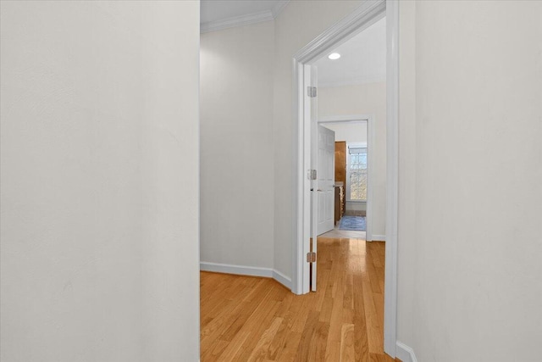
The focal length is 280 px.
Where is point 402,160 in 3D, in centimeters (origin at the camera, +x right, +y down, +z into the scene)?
(71, -11, 153)

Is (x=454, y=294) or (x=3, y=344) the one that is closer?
(x=3, y=344)

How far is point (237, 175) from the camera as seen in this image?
3016 mm

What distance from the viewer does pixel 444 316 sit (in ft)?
3.34

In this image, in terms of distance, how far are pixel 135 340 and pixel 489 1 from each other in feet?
4.46

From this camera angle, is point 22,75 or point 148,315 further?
point 148,315

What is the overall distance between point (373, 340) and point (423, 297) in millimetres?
655

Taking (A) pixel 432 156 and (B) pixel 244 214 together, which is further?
(B) pixel 244 214

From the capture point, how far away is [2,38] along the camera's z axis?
0.50 m

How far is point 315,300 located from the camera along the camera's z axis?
2.33m

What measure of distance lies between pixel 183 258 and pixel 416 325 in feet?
3.78

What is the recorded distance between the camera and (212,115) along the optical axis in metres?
3.10

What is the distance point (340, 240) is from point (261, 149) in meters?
2.69

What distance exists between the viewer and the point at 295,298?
236cm

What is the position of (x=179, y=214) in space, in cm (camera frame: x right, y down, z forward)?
(-35, 13, 108)

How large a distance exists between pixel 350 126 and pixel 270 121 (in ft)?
21.4

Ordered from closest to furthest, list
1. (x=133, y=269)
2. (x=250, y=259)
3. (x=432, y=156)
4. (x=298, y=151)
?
(x=133, y=269) < (x=432, y=156) < (x=298, y=151) < (x=250, y=259)

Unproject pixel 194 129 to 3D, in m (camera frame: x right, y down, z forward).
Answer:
(-0.32, -0.22, 1.19)

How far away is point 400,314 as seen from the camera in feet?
5.02

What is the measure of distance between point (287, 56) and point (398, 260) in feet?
6.57

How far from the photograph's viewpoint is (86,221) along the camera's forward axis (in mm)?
672

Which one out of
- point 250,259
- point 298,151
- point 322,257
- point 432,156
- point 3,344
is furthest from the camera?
point 322,257

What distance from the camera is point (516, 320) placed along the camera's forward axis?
628 mm
